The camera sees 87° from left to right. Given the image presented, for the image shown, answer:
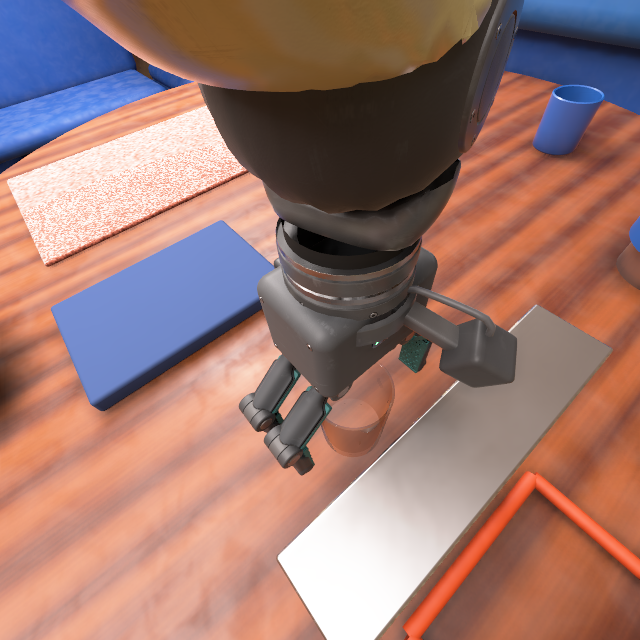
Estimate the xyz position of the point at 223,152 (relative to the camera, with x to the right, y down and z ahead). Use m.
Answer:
(-0.197, -0.341, 0.682)

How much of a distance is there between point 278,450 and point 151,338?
10.31 inches

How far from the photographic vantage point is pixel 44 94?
1.554 m

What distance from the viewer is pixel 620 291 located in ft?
1.354

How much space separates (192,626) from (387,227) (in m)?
0.322

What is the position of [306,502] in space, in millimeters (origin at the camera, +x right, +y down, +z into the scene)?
(-12, 163, 299)

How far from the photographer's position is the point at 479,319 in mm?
139

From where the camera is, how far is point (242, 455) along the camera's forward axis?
0.327 meters

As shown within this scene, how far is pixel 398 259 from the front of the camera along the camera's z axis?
0.134 metres

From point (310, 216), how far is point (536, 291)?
0.403 meters

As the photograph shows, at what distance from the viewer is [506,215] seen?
51.4 centimetres

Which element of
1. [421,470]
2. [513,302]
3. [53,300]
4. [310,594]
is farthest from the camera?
[53,300]

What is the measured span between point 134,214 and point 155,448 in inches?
16.43

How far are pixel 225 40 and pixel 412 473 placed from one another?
0.590 ft

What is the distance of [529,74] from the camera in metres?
0.834

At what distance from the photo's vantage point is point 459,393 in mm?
193

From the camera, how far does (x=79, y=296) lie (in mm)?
441

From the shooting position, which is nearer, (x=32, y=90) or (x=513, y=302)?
(x=513, y=302)

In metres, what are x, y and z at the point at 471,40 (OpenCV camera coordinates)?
(0.030, -0.055, 0.066)

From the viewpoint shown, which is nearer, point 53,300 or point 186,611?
point 186,611

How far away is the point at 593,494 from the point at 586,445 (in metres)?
0.043

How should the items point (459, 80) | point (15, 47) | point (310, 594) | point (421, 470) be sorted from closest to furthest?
point (459, 80) → point (310, 594) → point (421, 470) → point (15, 47)
